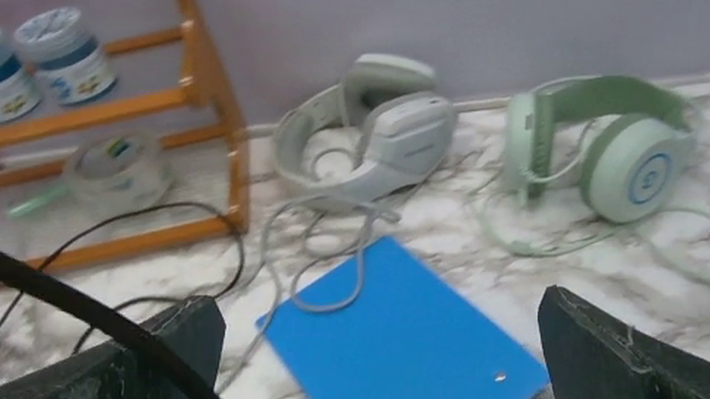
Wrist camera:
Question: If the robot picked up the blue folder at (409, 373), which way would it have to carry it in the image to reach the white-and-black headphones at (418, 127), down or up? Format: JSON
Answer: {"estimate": "up"}

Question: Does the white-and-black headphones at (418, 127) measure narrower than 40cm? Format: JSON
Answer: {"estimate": true}

